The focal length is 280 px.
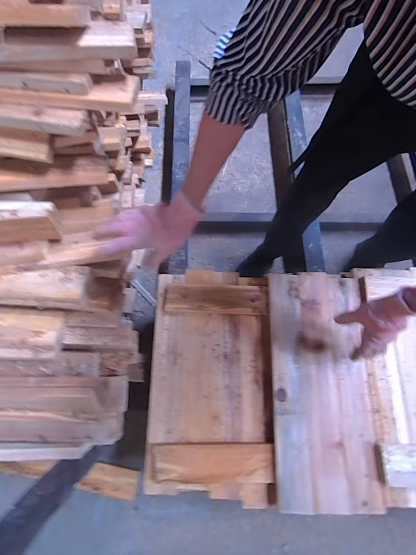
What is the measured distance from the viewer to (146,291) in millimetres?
1021

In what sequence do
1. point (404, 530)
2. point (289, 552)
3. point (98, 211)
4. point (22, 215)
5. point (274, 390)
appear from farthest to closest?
1. point (404, 530)
2. point (289, 552)
3. point (274, 390)
4. point (98, 211)
5. point (22, 215)

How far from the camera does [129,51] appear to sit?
0.390m

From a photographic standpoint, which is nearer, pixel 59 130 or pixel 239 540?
pixel 59 130

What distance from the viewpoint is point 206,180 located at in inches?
16.45

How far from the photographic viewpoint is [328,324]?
69.5cm

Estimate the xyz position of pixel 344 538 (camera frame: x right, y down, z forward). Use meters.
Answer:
(0.394, 0.749, 0.886)

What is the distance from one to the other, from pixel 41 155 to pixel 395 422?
885 millimetres

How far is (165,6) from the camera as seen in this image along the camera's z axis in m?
1.378

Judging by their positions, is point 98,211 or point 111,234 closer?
point 111,234

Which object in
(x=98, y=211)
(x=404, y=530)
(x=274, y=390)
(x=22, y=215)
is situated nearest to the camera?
(x=22, y=215)

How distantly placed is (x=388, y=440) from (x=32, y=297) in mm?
792

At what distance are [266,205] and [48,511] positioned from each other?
3.447 feet

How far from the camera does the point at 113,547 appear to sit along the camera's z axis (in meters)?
0.840

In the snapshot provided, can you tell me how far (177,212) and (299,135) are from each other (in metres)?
0.869

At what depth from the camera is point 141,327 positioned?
100.7 centimetres

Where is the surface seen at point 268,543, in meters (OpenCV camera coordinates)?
(0.169, 0.744, 0.863)

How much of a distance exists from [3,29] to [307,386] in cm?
82.2

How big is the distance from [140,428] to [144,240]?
716 mm

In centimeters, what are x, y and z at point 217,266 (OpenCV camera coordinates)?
(3.5, -5.0, 105.7)

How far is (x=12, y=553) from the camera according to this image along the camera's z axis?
1.171 ft

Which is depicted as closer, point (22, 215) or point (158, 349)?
point (22, 215)

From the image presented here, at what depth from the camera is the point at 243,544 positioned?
2.825 ft
